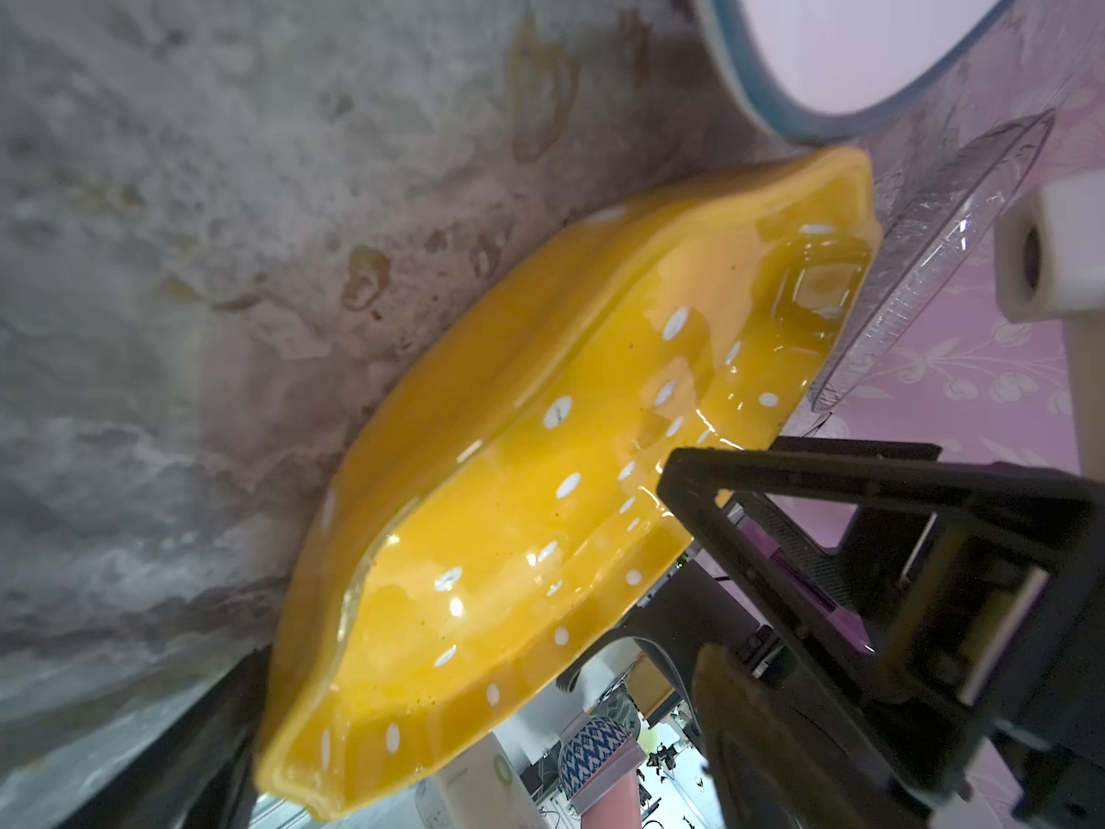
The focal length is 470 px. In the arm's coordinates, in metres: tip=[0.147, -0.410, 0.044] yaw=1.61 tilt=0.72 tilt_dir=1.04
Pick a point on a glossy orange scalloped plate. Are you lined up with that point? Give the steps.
Glossy orange scalloped plate: at (519, 517)
Where the gripper would land if lowered straight down: (417, 572)
Error right in the picture ≈ 0.030 m
Error up in the picture ≈ -0.006 m (measured in the arm's xy plane; from this camera angle, the point appears above the landing spot)
Picture right, in the arm's axes = (cos(yaw), sin(yaw)) = (cos(1.61), sin(1.61)) = (-0.039, 0.999)
Picture up, in the arm's axes = (-sin(yaw), cos(yaw)) = (-0.999, -0.039)
Move = error right × picture right + error up × picture up = 0.030 × (-0.039, 0.999) + (-0.006) × (-0.999, -0.039) = (0.005, 0.030) m
Target = tip + move = (0.147, -0.410) + (0.005, 0.030) = (0.152, -0.380) m
Distance to move = √(0.005² + 0.030²) = 0.030 m
Lined up (within 0.02 m)? 0.030 ≥ 0.02, so no
